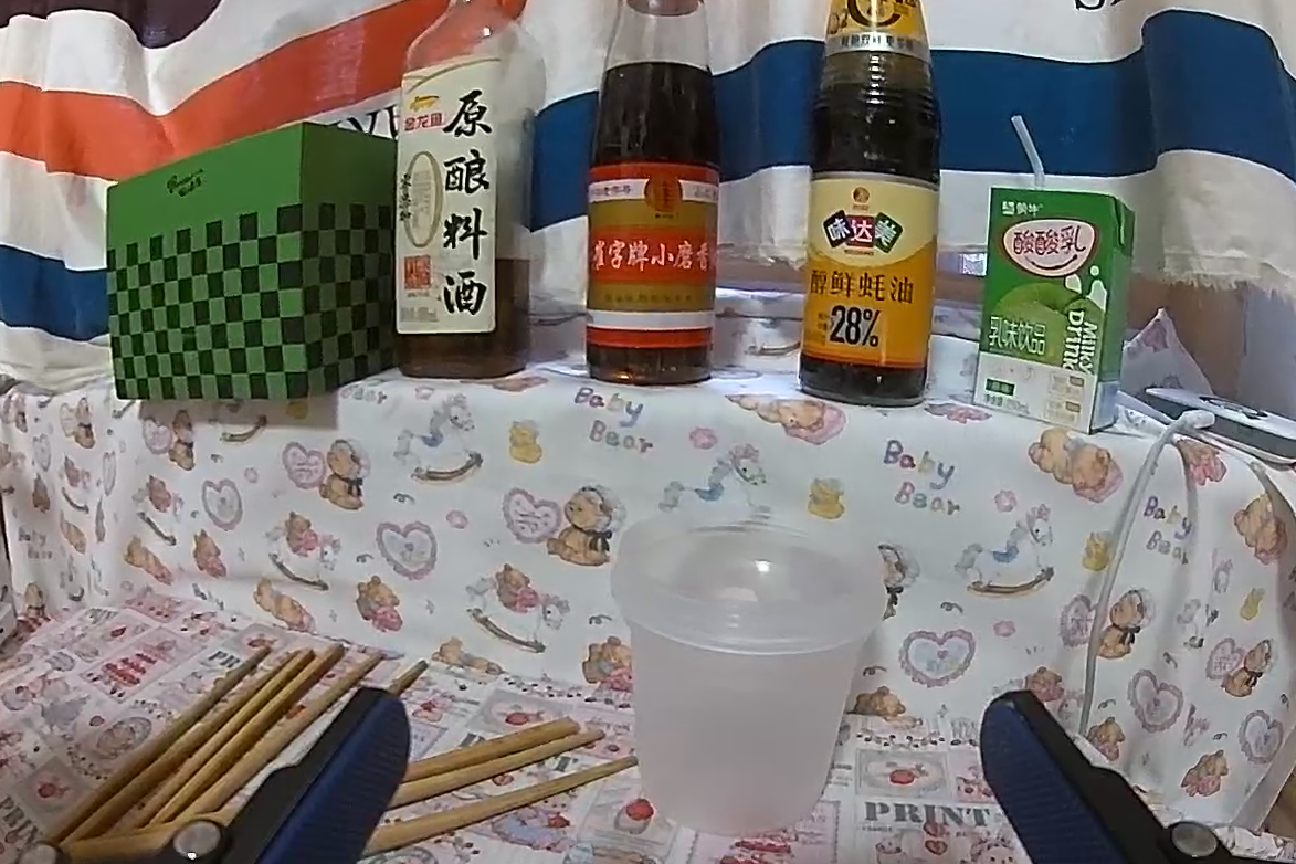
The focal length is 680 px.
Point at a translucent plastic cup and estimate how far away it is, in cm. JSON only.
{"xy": [747, 621], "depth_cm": 19.6}
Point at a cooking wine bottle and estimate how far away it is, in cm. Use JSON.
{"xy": [655, 147], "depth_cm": 27.1}
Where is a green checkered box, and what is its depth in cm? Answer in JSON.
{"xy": [250, 257], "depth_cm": 25.3}
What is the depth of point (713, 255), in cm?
29.9
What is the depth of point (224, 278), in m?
0.258
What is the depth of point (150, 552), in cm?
34.5
